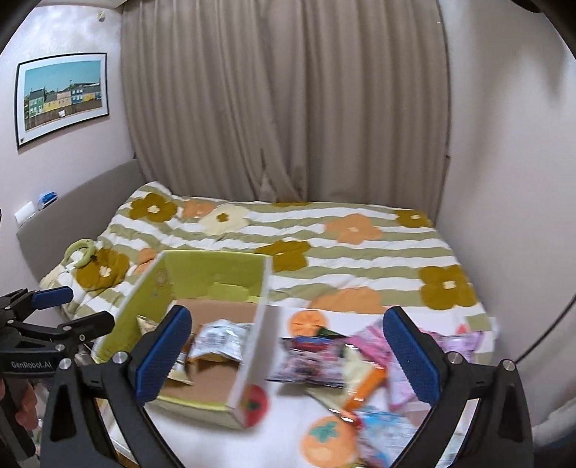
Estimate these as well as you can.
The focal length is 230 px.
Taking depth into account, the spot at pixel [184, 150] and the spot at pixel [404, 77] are 1453 millimetres apart.
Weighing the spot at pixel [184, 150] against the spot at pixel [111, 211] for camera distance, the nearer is the spot at pixel [111, 211].
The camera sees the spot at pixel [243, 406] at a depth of 232 millimetres.
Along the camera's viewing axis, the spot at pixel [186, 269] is 458 millimetres out.
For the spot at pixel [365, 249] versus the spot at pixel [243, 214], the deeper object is the spot at pixel [243, 214].
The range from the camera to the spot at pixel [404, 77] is 945 millimetres.
